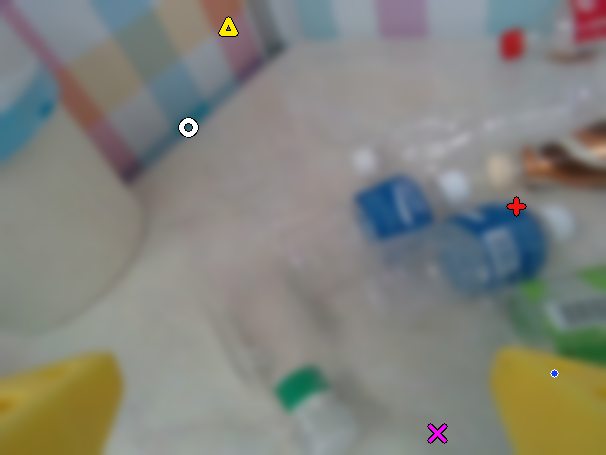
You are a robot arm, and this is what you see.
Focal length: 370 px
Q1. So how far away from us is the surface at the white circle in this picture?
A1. approximately 0.71 m

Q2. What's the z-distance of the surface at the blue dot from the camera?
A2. approximately 0.07 m

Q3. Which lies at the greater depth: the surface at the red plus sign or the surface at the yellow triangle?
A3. the surface at the yellow triangle

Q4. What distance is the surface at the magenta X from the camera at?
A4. approximately 0.23 m

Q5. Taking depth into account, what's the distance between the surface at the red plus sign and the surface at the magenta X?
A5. approximately 0.16 m

